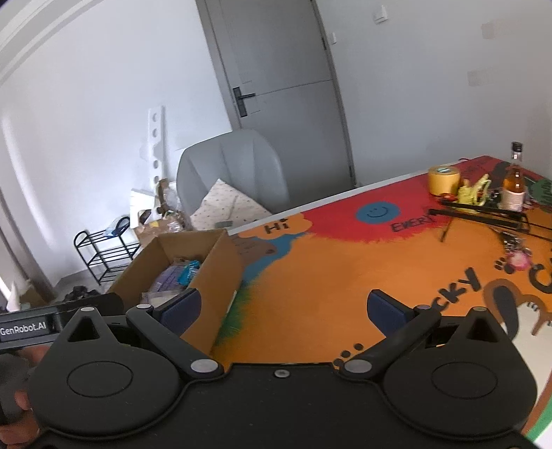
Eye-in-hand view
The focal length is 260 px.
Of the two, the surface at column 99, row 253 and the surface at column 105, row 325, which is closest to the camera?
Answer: The surface at column 105, row 325
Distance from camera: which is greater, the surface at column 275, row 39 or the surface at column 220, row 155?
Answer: The surface at column 275, row 39
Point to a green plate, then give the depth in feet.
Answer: This photo doesn't show any green plate.
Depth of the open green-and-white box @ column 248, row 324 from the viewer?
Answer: I don't see an open green-and-white box.
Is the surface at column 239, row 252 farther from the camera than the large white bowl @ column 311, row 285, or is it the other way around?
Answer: I can't see the large white bowl here.
